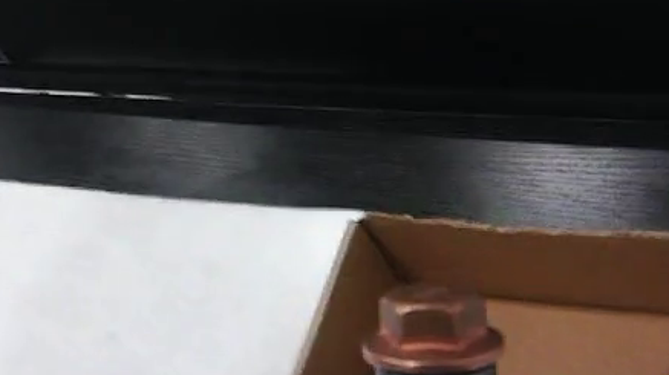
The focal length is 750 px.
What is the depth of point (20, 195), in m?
0.347
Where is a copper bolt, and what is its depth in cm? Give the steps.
Pixel: (434, 331)
Edges: (378, 329), (492, 329)
Size in the image = 492 - 378 = 114 px
Actual size ≈ 1.6 cm
Distance from the camera = focal length · actual size / size in the image = 750 · 1.6 / 114 = 10.5 cm
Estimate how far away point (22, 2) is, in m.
0.422
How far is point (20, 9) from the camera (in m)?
0.426
